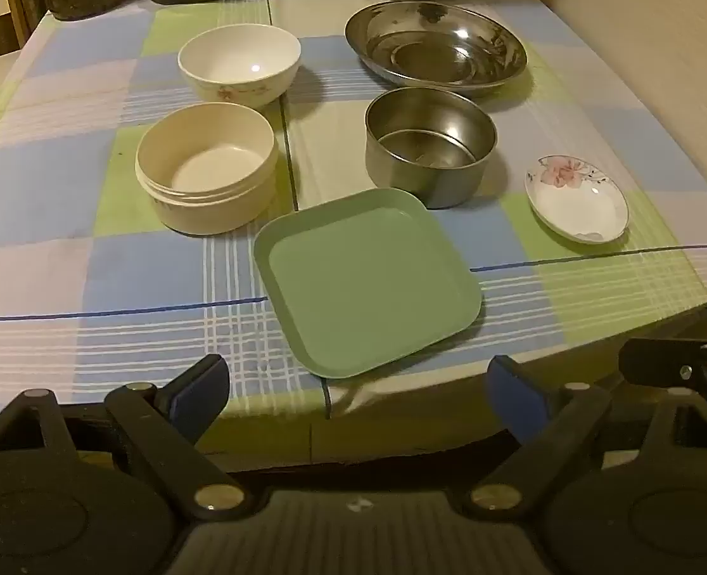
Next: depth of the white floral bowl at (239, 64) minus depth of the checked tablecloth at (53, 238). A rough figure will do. 10 centimetres.
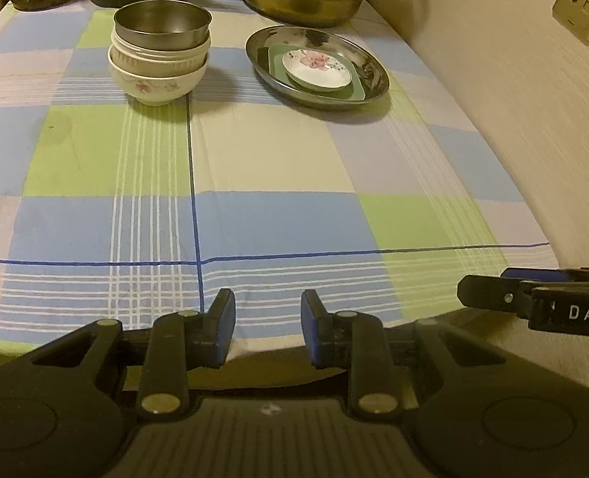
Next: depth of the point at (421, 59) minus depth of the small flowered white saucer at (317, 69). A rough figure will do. 15 centimetres.
